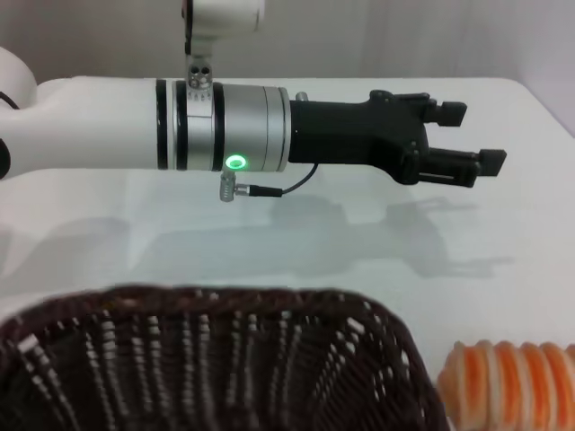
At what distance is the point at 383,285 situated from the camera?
473 millimetres

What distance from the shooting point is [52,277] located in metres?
0.454

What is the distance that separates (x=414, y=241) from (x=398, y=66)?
1.605 feet

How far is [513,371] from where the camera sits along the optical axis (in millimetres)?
360

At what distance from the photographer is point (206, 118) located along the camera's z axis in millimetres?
325

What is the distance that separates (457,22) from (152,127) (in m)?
0.685

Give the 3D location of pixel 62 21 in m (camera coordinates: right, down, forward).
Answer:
(-0.344, -0.291, 0.817)

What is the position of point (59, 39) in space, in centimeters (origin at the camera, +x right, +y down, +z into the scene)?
(-35.0, -26.5, 82.3)

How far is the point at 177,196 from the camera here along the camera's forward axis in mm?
538

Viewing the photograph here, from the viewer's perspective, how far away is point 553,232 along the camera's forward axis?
53.7cm

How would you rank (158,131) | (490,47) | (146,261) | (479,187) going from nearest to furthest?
(158,131), (146,261), (479,187), (490,47)

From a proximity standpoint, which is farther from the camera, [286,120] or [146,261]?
[146,261]

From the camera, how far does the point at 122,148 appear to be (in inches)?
12.89

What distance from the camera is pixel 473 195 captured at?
57.1 centimetres

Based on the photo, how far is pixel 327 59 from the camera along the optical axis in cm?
89.3

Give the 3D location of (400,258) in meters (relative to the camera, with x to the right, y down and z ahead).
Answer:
(0.097, 0.038, 0.497)

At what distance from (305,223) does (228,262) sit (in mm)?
88

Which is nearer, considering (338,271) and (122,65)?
(338,271)

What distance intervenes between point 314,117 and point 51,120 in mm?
154

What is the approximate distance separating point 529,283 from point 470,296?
5.9cm

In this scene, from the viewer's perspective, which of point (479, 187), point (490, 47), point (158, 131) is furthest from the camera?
point (490, 47)

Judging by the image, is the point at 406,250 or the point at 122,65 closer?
the point at 406,250

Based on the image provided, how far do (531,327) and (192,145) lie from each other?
311mm
